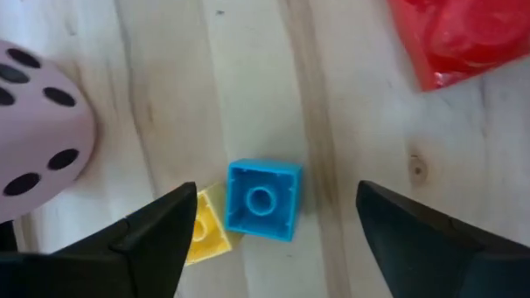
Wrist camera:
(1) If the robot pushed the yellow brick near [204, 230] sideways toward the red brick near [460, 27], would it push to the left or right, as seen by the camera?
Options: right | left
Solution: right
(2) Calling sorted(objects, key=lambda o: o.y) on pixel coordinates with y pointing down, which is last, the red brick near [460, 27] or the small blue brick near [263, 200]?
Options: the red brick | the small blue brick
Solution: the small blue brick
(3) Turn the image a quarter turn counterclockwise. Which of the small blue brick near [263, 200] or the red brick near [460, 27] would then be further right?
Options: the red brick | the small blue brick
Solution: the small blue brick
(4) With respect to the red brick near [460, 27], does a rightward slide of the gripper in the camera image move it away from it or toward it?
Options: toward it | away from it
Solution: toward it
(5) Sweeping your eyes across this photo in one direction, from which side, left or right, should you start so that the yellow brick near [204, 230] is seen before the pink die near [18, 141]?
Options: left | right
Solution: right
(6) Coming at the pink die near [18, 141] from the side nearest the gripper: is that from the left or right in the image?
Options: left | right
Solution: right
